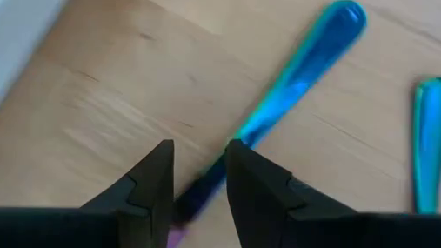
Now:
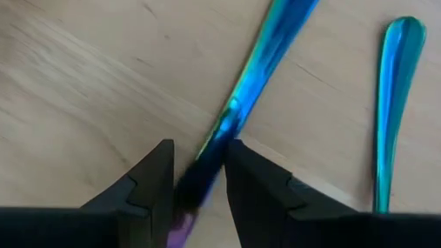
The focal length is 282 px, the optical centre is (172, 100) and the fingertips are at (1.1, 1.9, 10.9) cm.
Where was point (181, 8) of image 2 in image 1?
[217, 75]
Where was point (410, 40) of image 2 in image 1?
out of view
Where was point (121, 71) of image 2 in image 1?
[167, 133]
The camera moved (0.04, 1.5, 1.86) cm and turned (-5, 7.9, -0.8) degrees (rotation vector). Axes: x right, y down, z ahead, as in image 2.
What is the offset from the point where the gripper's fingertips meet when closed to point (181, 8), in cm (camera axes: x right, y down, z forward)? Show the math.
Same point in image 1: (217, 75)
Lens distortion: small
With the camera's turn undone = (217, 75) rotated by (5, -7.9, 0.8) degrees = (179, 51)
Parallax in y = 51 - 8 = 43 px
Pixels from centre = 51 - 100 = -49 px
Depth = (focal length × move down - pixels from centre × move ahead) / parallax = (282 × 1.5 - (-49) × 1.86) / 43 = (423 - (-91.14)) / 43 = 514.14 / 43 = 12.0 cm
Right of the camera = (x - centre x) × depth / focal length = (181 - 172) × 12.0 / 282 = 0.4 cm
Down from the camera = (y - centre y) × depth / focal length = (8 - 100) × 12.0 / 282 = -3.9 cm
From the fingertips = (right, down, depth) - fingertips = (0.4, -3.9, 12.0) - (1.1, 1.9, 10.9) = (-0.7, -5.8, 1.1) cm
Between the fingers? no
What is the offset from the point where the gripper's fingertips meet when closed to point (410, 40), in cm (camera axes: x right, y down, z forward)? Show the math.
Same point in image 1: out of view, so can't triangulate
Depth by eye ≈ 12.2 cm
Right of the camera ≈ 10.5 cm
Down from the camera ≈ -2.6 cm
From the fingertips = (right, down, depth) - fingertips = (10.5, -2.6, 12.2) - (1.1, 1.9, 10.9) = (9.4, -4.5, 1.3) cm
Between the fingers? no
